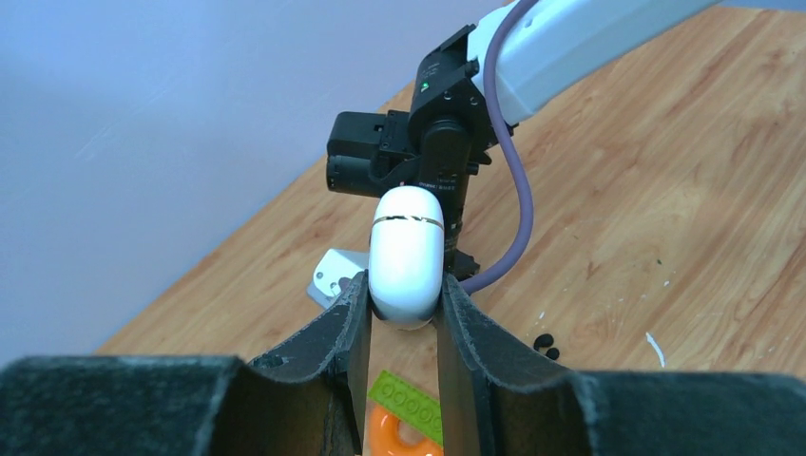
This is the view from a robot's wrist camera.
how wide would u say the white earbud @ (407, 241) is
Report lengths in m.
0.022 m
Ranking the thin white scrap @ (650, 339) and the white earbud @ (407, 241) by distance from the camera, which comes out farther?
The thin white scrap
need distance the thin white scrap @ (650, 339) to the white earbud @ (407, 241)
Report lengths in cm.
36.4 cm
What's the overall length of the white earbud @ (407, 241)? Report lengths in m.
0.042 m
